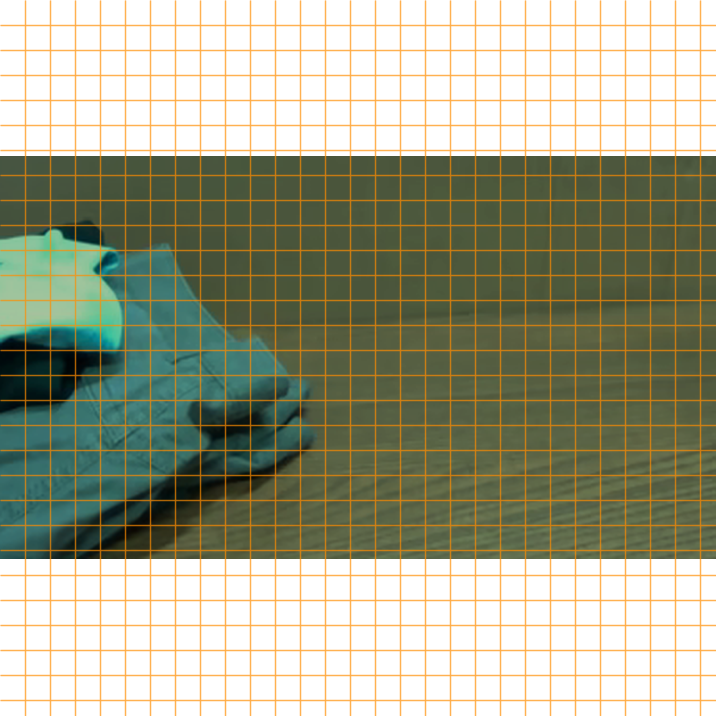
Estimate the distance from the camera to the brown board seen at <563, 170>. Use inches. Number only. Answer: 22.9
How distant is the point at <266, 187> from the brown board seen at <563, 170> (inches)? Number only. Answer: 11.0
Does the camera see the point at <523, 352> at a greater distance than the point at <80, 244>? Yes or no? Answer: yes
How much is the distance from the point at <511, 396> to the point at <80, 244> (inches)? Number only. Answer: 12.9
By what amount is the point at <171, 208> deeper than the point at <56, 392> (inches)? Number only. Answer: 9.3
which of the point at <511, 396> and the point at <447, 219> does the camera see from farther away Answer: point at <447, 219>
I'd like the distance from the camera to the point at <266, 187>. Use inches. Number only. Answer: 22.3
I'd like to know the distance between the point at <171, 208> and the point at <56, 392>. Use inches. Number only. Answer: 11.1
